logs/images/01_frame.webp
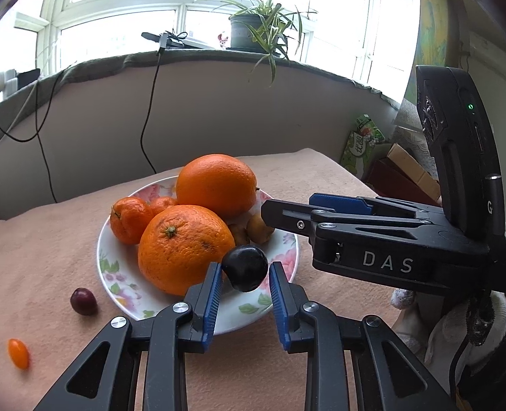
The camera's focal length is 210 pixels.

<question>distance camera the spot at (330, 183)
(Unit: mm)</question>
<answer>Around 330 mm.</answer>
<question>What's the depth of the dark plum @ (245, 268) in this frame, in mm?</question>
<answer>Around 111 mm.</answer>
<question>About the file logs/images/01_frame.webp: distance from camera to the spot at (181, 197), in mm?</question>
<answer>Around 178 mm.</answer>
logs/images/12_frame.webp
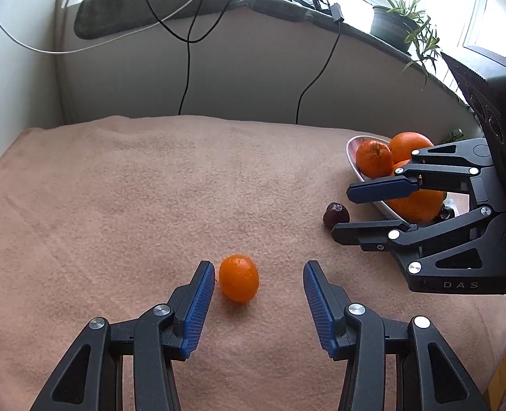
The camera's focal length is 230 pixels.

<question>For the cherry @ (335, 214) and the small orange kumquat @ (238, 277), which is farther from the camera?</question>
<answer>The cherry.</answer>
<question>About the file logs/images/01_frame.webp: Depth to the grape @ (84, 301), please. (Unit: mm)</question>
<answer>Around 113 mm.</answer>
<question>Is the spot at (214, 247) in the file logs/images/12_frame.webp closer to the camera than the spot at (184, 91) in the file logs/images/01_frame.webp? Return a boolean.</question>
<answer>True</answer>
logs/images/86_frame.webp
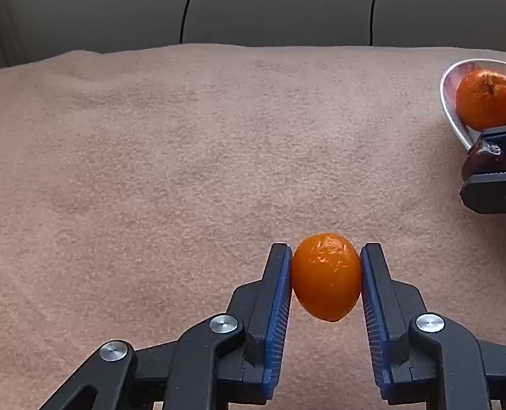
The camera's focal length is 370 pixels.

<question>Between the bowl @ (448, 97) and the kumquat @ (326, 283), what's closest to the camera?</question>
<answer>The kumquat.</answer>
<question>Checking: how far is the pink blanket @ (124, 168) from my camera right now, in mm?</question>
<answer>Around 200 mm.</answer>
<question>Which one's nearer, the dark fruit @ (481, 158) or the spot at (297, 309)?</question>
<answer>The dark fruit @ (481, 158).</answer>
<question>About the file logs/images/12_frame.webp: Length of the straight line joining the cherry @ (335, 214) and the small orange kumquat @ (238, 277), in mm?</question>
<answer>Around 101 mm.</answer>
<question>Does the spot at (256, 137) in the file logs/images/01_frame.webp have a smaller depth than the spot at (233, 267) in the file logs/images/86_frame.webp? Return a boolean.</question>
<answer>False</answer>
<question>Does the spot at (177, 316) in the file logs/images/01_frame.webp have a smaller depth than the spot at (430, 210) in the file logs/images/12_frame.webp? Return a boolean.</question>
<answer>True</answer>
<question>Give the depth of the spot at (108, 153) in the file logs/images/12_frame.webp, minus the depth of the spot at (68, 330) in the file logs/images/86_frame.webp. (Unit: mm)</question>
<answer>55 mm.</answer>
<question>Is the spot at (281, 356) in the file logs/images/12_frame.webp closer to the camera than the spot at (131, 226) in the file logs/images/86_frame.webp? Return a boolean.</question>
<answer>True</answer>
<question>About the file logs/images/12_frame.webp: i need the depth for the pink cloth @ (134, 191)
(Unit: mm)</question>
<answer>Around 175 mm.</answer>
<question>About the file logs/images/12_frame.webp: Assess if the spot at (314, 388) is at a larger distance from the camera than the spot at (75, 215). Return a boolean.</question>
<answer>False</answer>
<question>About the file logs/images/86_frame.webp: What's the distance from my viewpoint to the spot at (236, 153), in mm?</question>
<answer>Around 210 mm.</answer>
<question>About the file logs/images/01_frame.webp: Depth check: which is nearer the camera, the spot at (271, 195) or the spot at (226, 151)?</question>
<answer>The spot at (271, 195).</answer>
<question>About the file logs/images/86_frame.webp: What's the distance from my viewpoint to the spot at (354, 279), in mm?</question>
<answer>Around 110 mm.</answer>
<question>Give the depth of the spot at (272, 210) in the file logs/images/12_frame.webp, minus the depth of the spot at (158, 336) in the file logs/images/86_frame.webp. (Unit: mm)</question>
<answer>44 mm.</answer>
